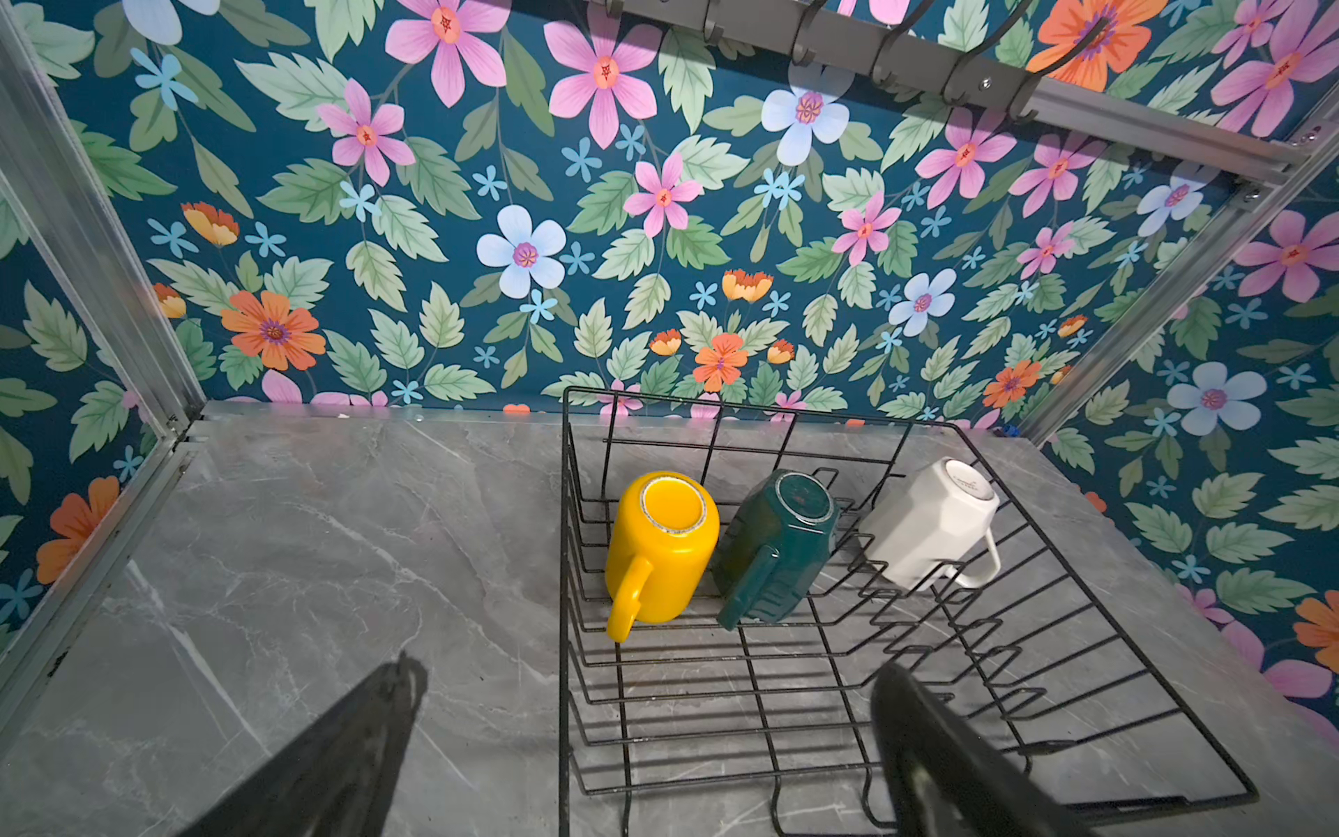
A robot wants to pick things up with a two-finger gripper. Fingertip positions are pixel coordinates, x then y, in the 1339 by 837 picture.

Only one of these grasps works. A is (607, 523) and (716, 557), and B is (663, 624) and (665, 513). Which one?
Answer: A

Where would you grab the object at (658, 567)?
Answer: [[606, 546], [719, 555]]

